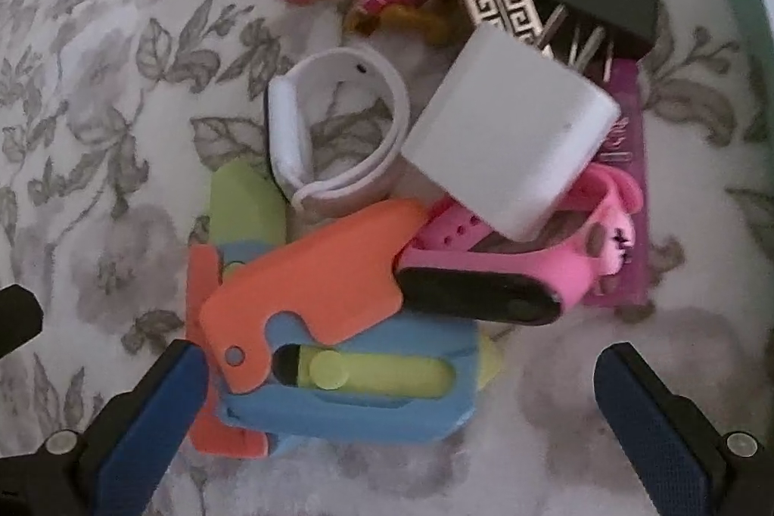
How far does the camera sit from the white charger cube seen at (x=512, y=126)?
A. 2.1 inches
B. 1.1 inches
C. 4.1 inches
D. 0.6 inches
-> C
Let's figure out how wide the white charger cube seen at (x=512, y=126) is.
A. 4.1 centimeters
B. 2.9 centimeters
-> A
